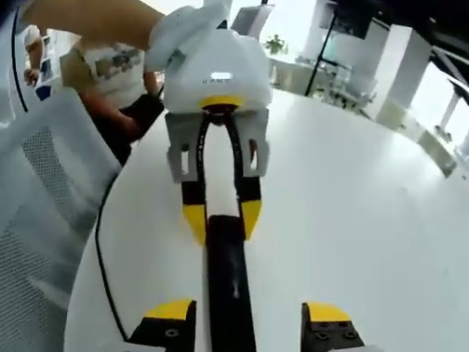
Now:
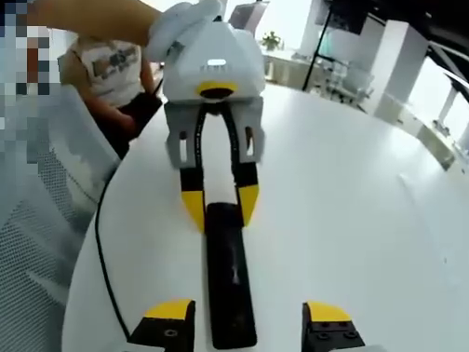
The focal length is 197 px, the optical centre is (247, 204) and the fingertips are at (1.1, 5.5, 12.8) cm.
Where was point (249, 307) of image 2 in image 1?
[249, 321]
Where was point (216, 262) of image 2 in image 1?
[217, 275]
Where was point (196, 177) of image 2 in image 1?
[198, 190]
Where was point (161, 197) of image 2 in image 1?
[162, 205]
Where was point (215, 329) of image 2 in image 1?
[215, 342]
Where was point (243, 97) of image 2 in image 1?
[248, 110]
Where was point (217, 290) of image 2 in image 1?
[217, 303]
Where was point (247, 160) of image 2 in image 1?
[251, 174]
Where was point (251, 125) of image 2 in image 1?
[255, 137]
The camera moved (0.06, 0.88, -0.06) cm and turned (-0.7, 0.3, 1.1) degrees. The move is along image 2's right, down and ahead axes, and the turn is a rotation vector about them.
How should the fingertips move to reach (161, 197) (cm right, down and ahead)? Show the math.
Same point in image 1: (162, 205)
Lens distortion: small
Corrected for the turn = (162, 205) rotated by (0.7, -0.3, -1.1) degrees = (161, 204)
Shift in y = 204 - 197 = 7 px, too small to triangulate
Depth ≈ 23.2 cm
Right of the camera ≈ -10.8 cm
Down from the camera ≈ -0.8 cm
Offset = (right, down, depth) - fingertips = (-10.8, -0.8, 23.2) - (1.1, 5.5, 12.8) = (-11.9, -6.3, 10.4) cm
Would closing now pinch that exact spot? no
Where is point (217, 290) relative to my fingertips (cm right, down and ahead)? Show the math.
Same point in image 1: (217, 303)
Lens distortion: large, but it mostly cancels out here
Corrected for the turn = (217, 303) rotated by (0.7, -0.3, -1.1) degrees = (218, 301)
Shift in y = 301 - 290 = 11 px
Pixels from centre = 301 - 204 = 97 px
Depth = (focal length * move down - pixels from centre * move ahead) / shift = (197 * 0.88 - 97 * (-0.06)) / 11 = (173.36 - (-5.82)) / 11 = 179.18 / 11 = 16.3 cm
Right of the camera ≈ -2.7 cm
Down from the camera ≈ 7.7 cm
Offset = (right, down, depth) - fingertips = (-2.7, 7.7, 16.3) - (1.1, 5.5, 12.8) = (-3.8, 2.2, 3.5) cm
Would closing now pinch that exact spot? no
